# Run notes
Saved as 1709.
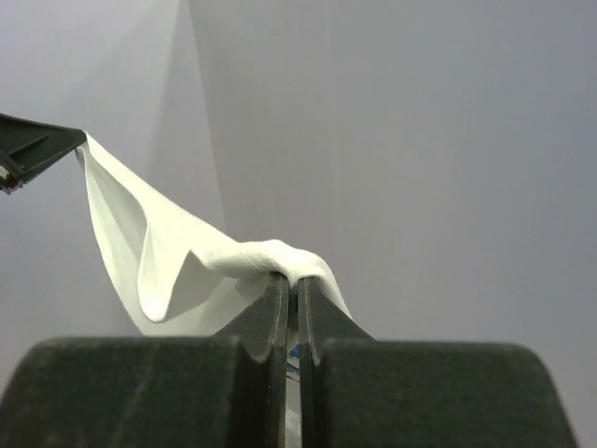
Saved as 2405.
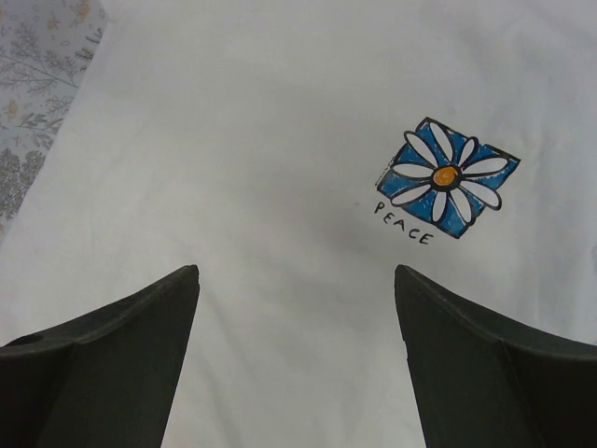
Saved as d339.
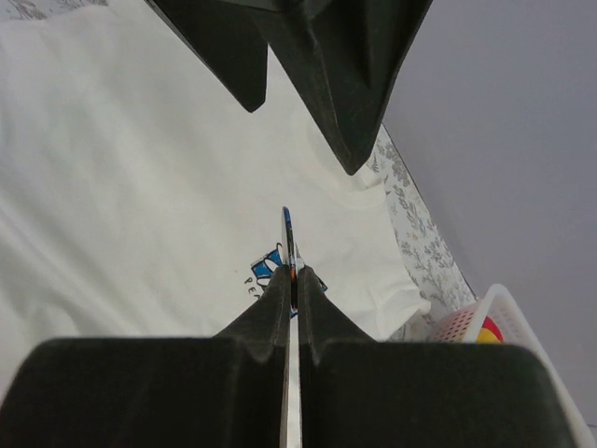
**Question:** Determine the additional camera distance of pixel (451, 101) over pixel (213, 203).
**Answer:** 0.175 metres

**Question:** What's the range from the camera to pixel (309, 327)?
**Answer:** 0.086 metres

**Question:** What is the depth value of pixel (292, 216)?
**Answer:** 0.458 metres

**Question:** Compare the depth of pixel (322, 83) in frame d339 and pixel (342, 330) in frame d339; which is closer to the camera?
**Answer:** Pixel (342, 330) in frame d339

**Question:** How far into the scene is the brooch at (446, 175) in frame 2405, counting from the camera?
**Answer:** 0.275 metres

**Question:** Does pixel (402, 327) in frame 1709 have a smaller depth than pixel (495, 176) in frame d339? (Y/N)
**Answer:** N

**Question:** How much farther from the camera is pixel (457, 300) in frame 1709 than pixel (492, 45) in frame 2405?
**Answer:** 0.376 metres

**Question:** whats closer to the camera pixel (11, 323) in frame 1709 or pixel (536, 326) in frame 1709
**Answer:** Pixel (536, 326) in frame 1709

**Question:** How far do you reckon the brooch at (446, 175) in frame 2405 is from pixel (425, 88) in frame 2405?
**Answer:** 0.070 metres

